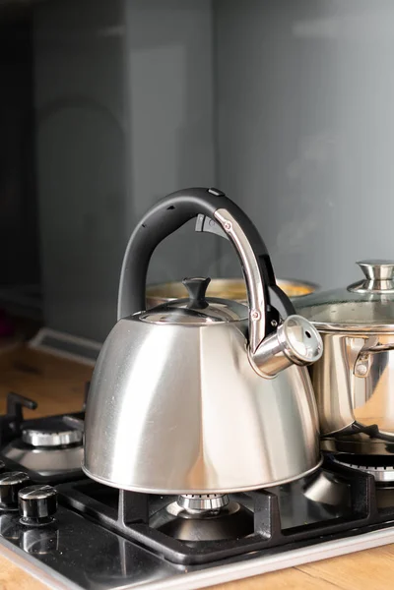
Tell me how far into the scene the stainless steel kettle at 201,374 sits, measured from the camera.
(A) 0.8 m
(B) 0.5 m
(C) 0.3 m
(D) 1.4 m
D
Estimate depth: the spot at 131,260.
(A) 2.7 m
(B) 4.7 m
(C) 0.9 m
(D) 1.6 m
D
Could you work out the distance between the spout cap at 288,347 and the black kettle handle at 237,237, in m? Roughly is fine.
0.1 m.
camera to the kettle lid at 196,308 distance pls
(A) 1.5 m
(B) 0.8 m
A
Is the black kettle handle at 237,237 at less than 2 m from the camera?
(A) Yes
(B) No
A
